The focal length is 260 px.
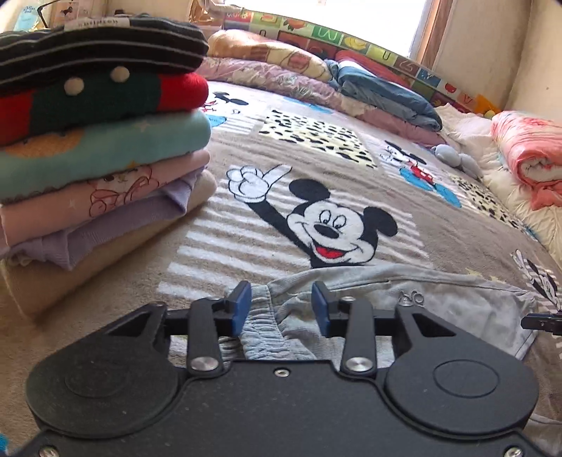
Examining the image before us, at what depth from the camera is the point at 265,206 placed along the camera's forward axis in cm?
31.6

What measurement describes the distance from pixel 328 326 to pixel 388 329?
23mm

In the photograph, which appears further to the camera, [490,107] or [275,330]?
[490,107]

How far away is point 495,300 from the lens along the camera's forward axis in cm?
27.5

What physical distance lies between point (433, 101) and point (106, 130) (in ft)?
5.840

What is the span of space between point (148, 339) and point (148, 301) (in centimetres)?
13.0

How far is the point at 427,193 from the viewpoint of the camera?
0.511 m

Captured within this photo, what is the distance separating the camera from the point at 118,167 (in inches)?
6.57

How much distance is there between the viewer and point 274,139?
1.694 ft

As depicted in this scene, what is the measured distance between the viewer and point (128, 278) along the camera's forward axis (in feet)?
0.611

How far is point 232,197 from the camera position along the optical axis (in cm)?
31.5

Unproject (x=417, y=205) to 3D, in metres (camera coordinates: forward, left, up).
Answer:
(0.437, -0.247, 0.038)

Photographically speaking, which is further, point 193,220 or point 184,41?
point 193,220

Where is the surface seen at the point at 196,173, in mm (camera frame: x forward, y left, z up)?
(253, 87, 54)

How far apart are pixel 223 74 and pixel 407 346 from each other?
1.135 meters

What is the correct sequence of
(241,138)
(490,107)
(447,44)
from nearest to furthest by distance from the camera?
(241,138) → (447,44) → (490,107)

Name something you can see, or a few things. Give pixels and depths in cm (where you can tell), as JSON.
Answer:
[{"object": "pink bedroll", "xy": [530, 154]}, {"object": "cartoon-mouse blanket", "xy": [281, 147], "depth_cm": 48.3}]

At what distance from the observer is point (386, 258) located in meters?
0.288
